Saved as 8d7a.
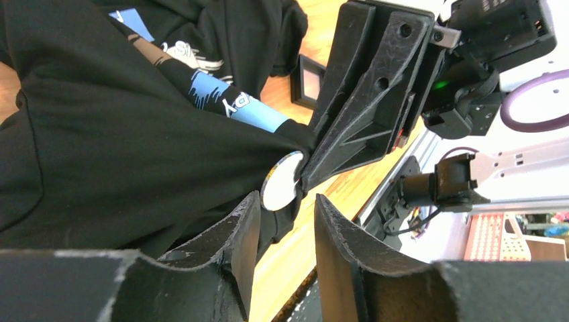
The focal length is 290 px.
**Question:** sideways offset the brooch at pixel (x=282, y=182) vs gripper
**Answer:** 0.3 centimetres to the left

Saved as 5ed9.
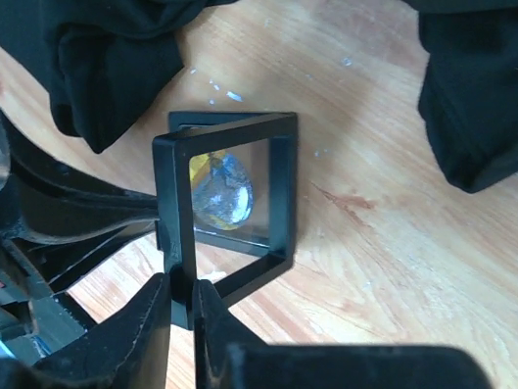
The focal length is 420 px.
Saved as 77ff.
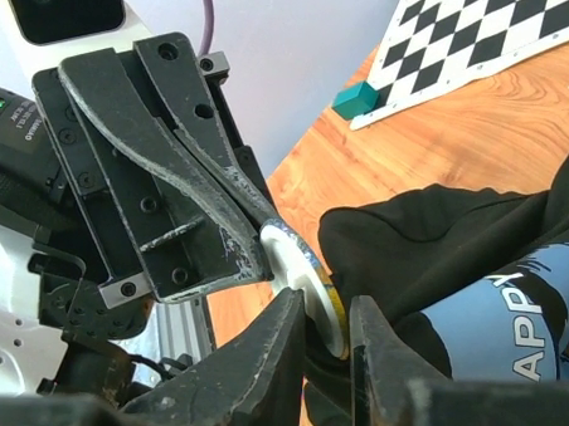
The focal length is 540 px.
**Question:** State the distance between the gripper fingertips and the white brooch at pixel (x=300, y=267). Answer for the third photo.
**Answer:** 1.3 centimetres

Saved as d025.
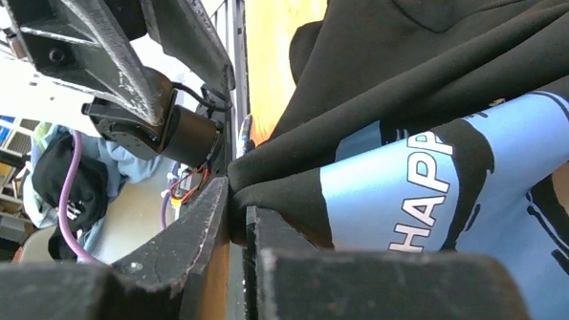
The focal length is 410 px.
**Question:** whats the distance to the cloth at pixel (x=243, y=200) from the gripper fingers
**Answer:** 2.9 centimetres

